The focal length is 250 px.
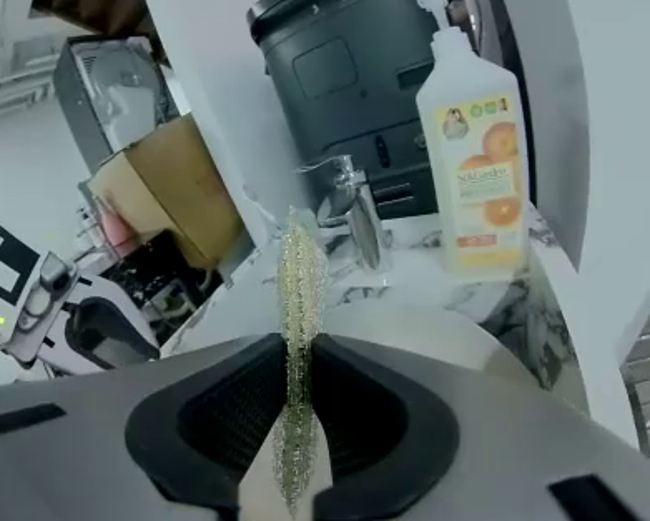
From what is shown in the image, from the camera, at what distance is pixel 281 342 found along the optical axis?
0.107 m

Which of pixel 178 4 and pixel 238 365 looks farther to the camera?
pixel 178 4

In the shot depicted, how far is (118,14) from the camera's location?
1004 millimetres

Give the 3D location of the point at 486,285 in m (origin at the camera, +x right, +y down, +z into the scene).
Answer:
(0.194, 0.036, 0.285)

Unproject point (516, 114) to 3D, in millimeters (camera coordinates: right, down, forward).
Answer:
(176, -121, 173)

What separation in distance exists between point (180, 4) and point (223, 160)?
547mm

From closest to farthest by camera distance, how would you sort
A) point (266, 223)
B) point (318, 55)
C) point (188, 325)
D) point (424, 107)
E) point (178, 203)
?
point (424, 107), point (188, 325), point (318, 55), point (178, 203), point (266, 223)

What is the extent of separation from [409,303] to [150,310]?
0.718m

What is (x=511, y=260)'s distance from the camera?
0.260 metres

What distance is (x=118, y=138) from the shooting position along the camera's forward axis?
1.019 m

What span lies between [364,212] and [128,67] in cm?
176.2

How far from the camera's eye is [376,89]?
52.3cm

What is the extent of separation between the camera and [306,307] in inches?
4.37

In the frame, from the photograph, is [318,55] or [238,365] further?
[318,55]

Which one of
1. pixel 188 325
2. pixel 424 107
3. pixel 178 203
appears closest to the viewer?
pixel 424 107

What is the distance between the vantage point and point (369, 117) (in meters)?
0.570

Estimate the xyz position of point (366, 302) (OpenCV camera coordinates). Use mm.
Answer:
(58, 59, 359)

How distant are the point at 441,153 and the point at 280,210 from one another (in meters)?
0.726

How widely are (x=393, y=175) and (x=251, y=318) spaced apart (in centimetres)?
50.6

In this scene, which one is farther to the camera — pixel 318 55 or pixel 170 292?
pixel 170 292

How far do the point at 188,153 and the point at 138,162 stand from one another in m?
0.166

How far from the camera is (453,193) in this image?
0.241 metres

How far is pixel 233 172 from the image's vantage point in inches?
28.79
